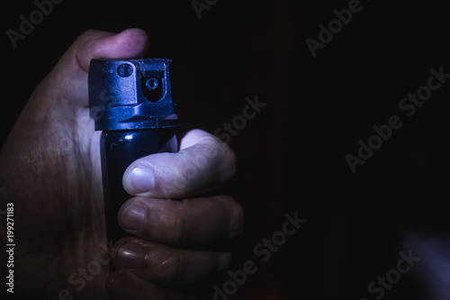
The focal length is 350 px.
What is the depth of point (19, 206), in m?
0.177
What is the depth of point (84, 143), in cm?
18.9
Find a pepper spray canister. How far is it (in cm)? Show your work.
Location: (130, 122)
Edges: (113, 242), (137, 60)
Size in the image = √((137 − 113)² + (242 − 60)²) = 184 px
Actual size ≈ 7.7 cm
Depth = focal length × actual size / size in the image = 350 × 7.7 / 184 = 14.6 cm
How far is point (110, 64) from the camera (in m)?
0.143
